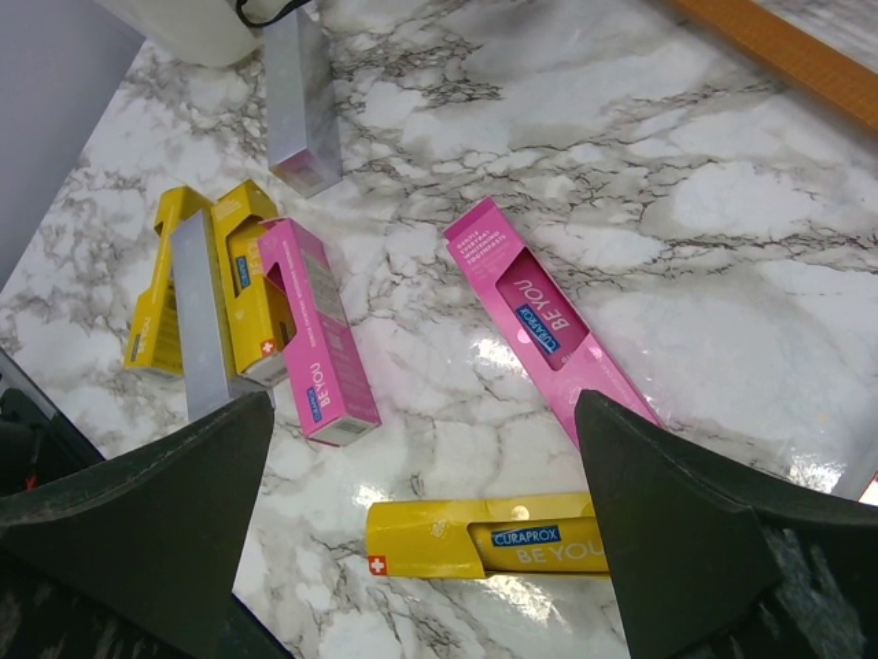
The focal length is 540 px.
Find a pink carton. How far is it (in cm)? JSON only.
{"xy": [565, 360], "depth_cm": 26.1}
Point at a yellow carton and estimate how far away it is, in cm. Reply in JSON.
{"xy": [154, 353], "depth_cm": 40.6}
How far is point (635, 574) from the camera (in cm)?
10.4
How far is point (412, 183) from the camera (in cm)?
38.5
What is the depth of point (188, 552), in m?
0.101
